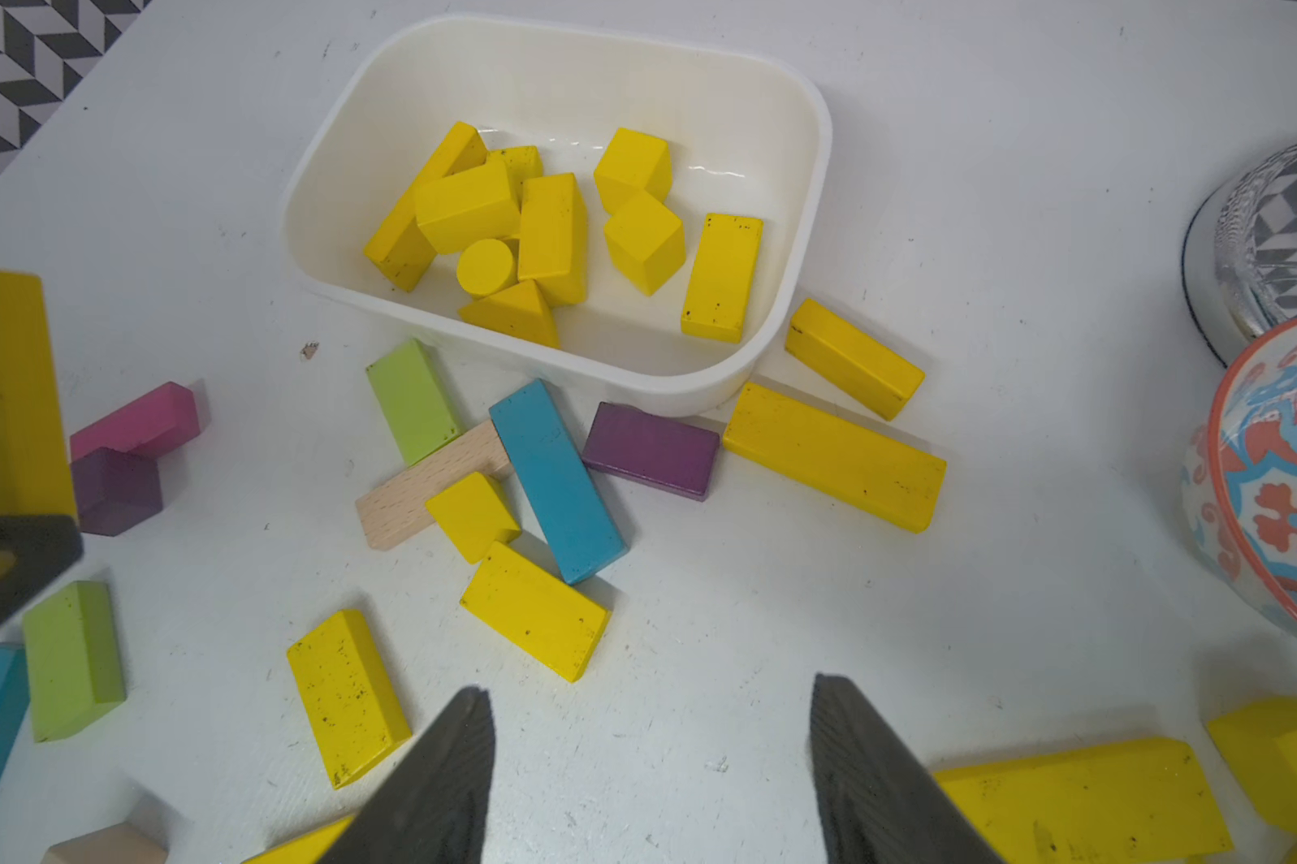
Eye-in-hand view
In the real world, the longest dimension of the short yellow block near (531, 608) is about 6 centimeters.
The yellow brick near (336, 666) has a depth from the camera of 24 centimeters.
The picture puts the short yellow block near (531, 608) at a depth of 24 centimeters.
